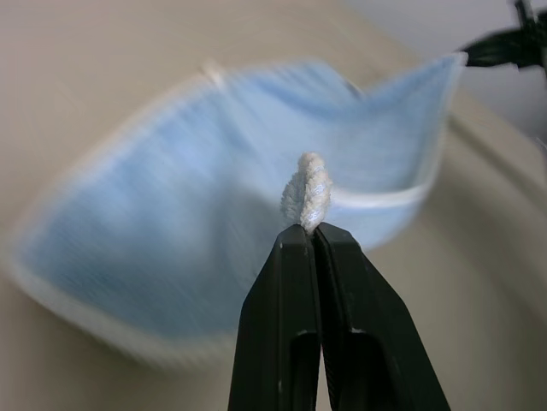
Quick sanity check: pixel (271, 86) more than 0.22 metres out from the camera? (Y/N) Y
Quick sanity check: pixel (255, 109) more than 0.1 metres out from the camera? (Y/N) Y
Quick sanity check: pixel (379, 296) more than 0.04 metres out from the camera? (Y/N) Y
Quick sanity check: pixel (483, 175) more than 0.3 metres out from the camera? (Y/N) Y
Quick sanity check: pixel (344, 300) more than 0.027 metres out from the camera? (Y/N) Y
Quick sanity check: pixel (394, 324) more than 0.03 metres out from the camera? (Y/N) Y
